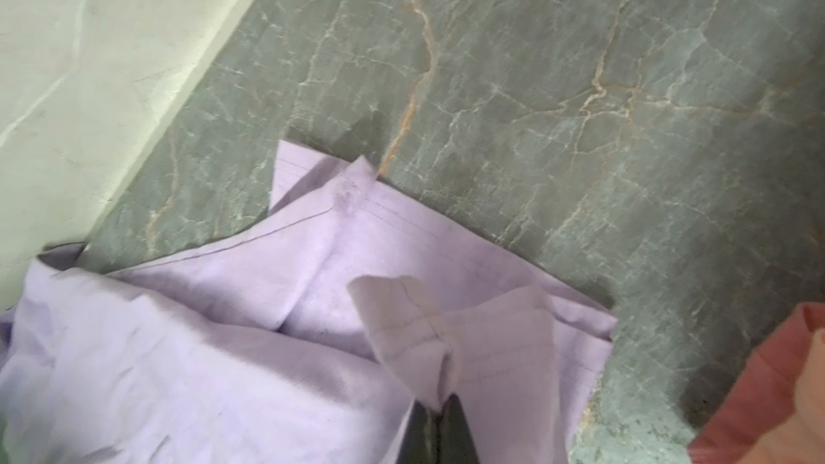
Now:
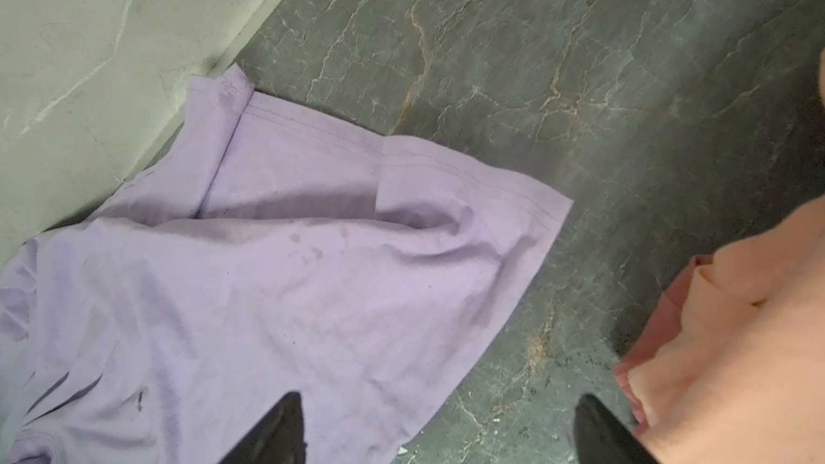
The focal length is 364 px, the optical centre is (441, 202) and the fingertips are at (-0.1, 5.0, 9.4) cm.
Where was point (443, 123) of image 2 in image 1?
[457, 132]
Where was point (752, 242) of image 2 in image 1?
out of view
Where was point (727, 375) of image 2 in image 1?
out of view
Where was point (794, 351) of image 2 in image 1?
out of view
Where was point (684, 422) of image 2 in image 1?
out of view
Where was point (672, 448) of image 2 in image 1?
out of view
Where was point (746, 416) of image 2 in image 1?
out of view
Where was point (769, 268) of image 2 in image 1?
out of view
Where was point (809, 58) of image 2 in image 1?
out of view
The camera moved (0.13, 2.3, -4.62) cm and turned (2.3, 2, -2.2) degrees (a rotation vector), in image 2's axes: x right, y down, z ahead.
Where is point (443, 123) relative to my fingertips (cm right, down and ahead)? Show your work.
Match in image 1: (457, 132)
Lens distortion: small, but non-square pixels can throw off triangulation
Depth by eye ≈ 25.9 cm
Right of the camera ≈ 0.2 cm
Down from the camera ≈ -5.2 cm
From the fingertips = (right, down, depth) − fingertips = (0.2, -5.2, 25.9) − (-0.1, 5.0, 9.4) = (0.3, -10.2, 16.5) cm
Would the fingertips close on that exact spot? no
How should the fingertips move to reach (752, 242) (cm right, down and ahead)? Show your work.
Match in image 1: out of view, so can't triangulate
Depth by eye ≈ 15.5 cm
Right of the camera = (x − centre x) × depth ÷ focal length = (752 − 441) × 15.5 ÷ 364 = 13.2 cm
Down from the camera = (y − centre y) × depth ÷ focal length = (242 − 202) × 15.5 ÷ 364 = 1.7 cm
From the fingertips = (right, down, depth) − fingertips = (13.2, 1.7, 15.5) − (-0.1, 5.0, 9.4) = (13.3, -3.3, 6.1) cm
Would the fingertips close on that exact spot? no
